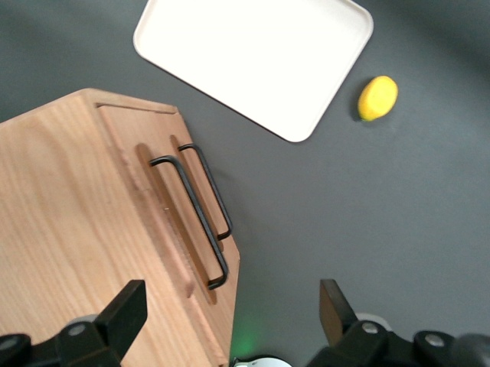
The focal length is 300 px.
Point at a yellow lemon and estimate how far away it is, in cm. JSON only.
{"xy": [380, 93], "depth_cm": 52.3}
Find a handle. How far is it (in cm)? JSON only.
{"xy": [218, 282], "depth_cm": 35.2}
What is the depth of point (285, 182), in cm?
60.6
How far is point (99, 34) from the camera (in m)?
0.56
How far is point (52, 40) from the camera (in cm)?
56.3
